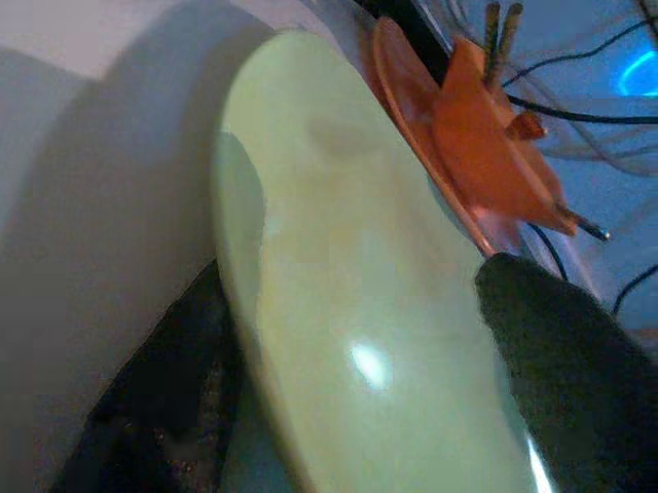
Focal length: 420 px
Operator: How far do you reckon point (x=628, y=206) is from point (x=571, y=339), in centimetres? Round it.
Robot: ~49cm.
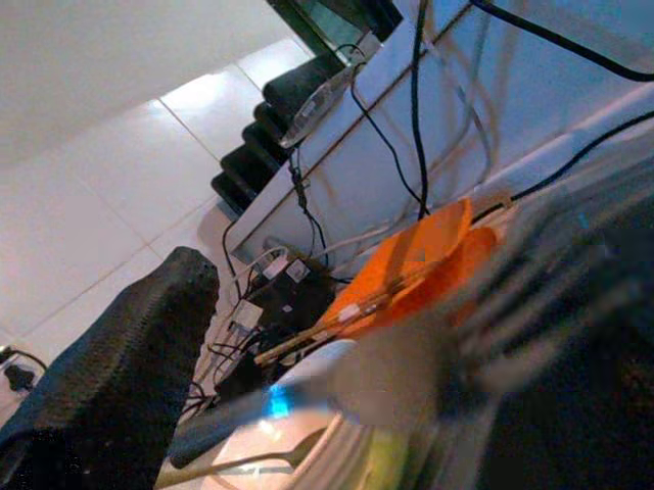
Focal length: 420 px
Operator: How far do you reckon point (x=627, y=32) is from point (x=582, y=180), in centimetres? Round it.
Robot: ~13cm.
